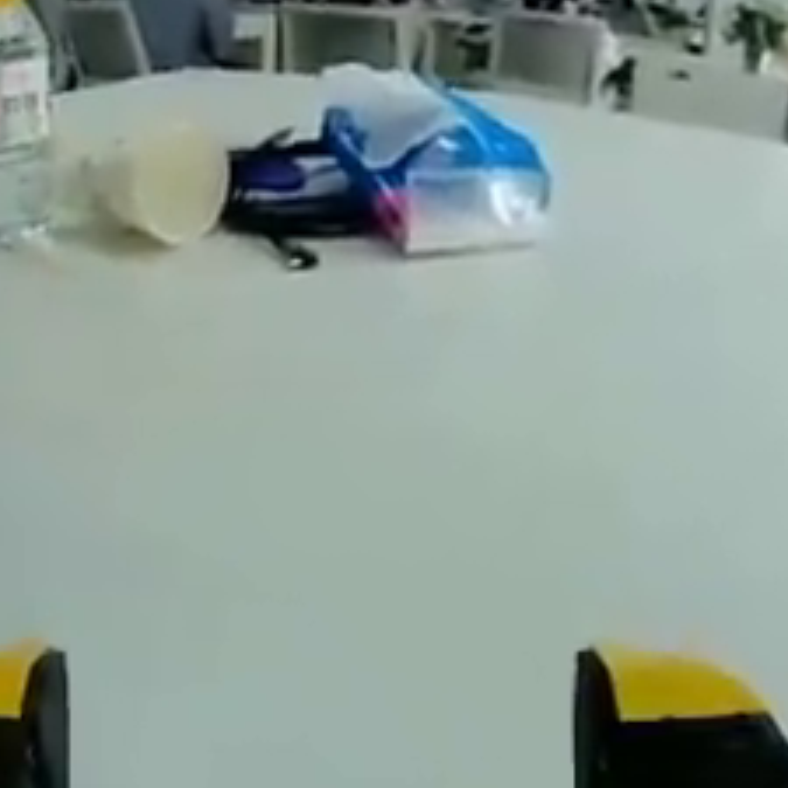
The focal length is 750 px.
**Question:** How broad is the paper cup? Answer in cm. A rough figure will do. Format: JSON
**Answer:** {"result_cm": 8}

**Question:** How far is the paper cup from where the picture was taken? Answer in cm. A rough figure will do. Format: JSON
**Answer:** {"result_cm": 42}

